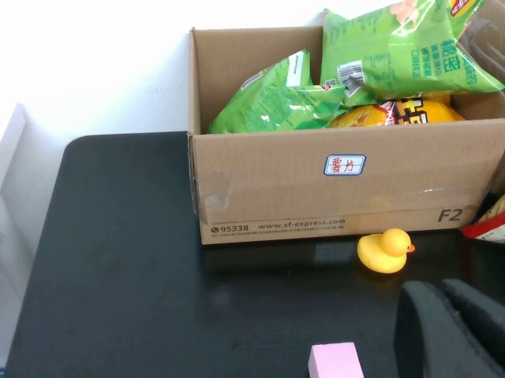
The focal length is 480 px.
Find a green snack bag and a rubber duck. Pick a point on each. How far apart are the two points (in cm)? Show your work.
Green snack bag: pixel (397, 51), depth ~ 47.1 cm
Rubber duck: pixel (383, 252), depth ~ 49.4 cm
Gap in the image plane ~ 20.1 cm
Depth gap = 49.4 - 47.1 = 2.3 cm
Straight-line distance = sqrt(gap in the image plane**2 + depth gap**2) = sqrt(20.1**2 + 2.3**2) = 20.2 cm
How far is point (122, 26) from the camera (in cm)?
56.7
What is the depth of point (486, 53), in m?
0.540
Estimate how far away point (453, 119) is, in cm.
51.5
